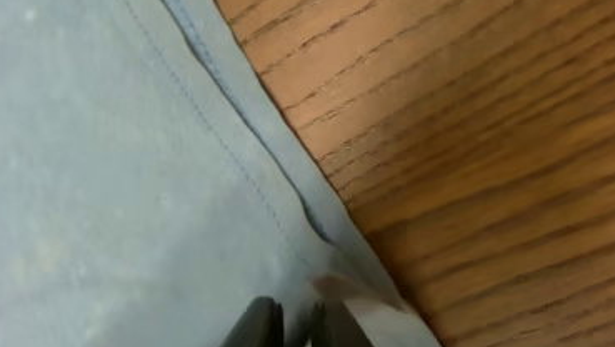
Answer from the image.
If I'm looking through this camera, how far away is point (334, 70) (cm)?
15.4

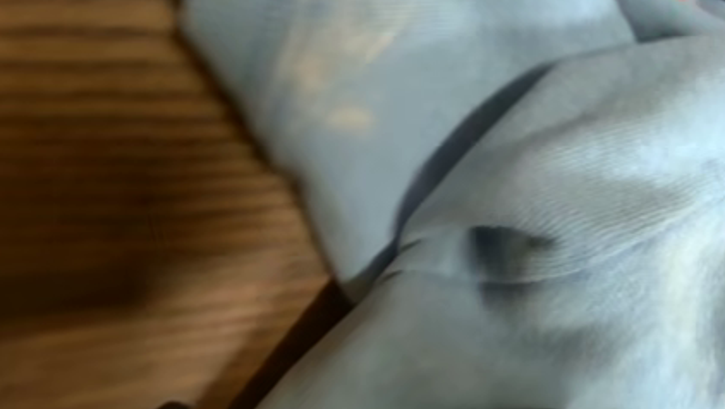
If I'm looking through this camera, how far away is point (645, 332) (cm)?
11.0

